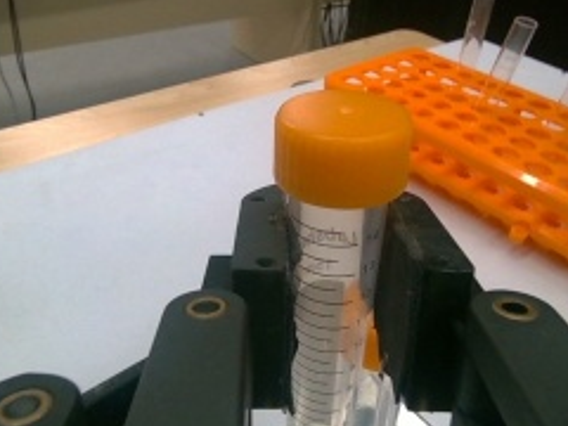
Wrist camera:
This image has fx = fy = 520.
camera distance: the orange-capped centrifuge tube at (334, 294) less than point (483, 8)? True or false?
true
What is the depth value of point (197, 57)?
2258 mm
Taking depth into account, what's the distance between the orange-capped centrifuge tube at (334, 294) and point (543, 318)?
35 mm
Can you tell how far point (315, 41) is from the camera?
1977 mm
